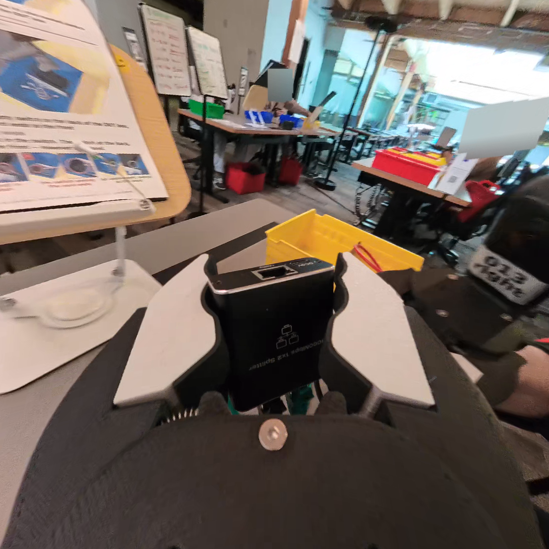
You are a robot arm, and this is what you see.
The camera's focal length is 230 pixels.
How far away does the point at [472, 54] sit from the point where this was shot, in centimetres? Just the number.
499.8
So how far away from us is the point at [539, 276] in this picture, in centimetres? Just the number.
13.1
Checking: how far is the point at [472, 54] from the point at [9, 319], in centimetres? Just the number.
818.6
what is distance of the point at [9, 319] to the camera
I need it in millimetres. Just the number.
313
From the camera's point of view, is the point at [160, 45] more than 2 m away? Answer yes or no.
No
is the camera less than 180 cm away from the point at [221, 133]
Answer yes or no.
No
